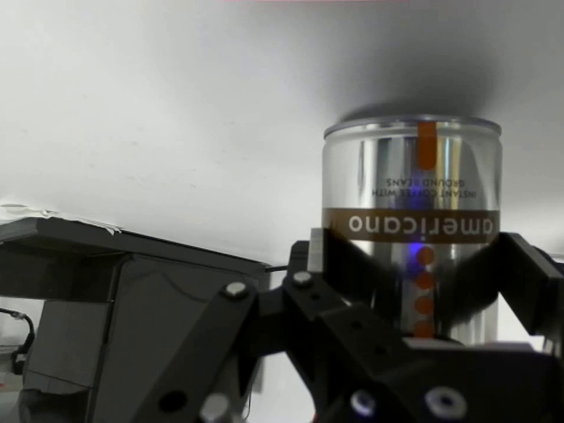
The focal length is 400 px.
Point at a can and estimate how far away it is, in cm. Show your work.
Position in the image: (410, 165)
Edges: (323, 226), (498, 231)
Apparent size = √((498 - 323)² + (231 - 226)²) = 175 px
Actual size ≈ 6.6 cm
Depth = focal length · actual size / apparent size = 400 · 6.6 / 175 = 15.1 cm
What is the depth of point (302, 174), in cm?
25.3
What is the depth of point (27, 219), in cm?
39.1
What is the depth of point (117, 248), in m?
0.436
